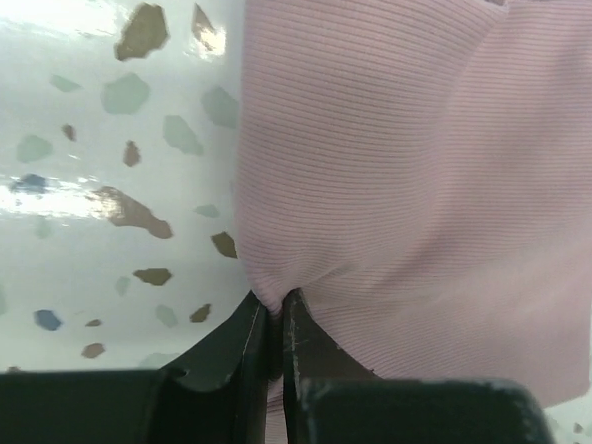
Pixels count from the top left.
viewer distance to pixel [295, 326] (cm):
10.0
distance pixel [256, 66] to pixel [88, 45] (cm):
5.3
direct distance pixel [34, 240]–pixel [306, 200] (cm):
9.7
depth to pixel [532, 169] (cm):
17.3
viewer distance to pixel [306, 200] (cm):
14.3
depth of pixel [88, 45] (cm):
12.3
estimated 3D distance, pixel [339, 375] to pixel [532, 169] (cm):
15.0
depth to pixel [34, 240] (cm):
13.6
